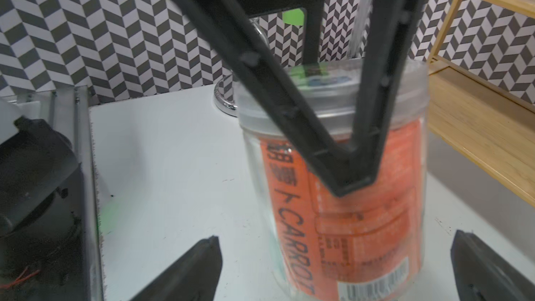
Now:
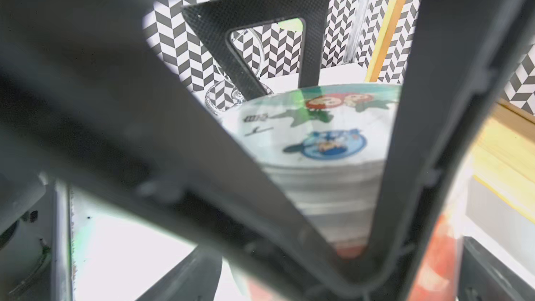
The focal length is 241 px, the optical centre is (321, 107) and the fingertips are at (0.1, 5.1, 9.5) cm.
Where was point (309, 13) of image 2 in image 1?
[309, 3]
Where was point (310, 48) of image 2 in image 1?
[310, 33]
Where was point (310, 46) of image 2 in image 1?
[311, 32]
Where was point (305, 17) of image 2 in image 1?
[306, 7]
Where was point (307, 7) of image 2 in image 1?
out of view
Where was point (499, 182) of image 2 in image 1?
[488, 160]
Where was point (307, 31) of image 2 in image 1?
[308, 20]
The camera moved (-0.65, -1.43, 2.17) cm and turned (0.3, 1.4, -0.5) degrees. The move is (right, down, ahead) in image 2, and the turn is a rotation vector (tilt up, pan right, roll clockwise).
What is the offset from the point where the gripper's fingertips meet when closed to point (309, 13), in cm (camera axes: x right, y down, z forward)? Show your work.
Match in image 1: (309, 3)
Lens distortion: small, but non-square pixels can throw off triangulation
Estimated depth: about 9.9 cm
Right of the camera: about -0.5 cm
Down from the camera: about -3.6 cm
Offset = (right, down, depth) - fingertips = (-0.5, -3.6, 9.9) - (0.1, 5.1, 9.5) = (-0.6, -8.7, 0.4) cm
Would the fingertips close on that exact spot? no
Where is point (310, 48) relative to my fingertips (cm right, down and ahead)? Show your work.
Match in image 1: (310, 33)
Lens distortion: small, but non-square pixels can throw off triangulation
Estimated depth: about 10.5 cm
Right of the camera: about -0.5 cm
Down from the camera: about -2.4 cm
Offset = (right, down, depth) - fingertips = (-0.5, -2.4, 10.5) - (0.1, 5.1, 9.5) = (-0.6, -7.5, 1.0) cm
Would the fingertips close on that exact spot? no
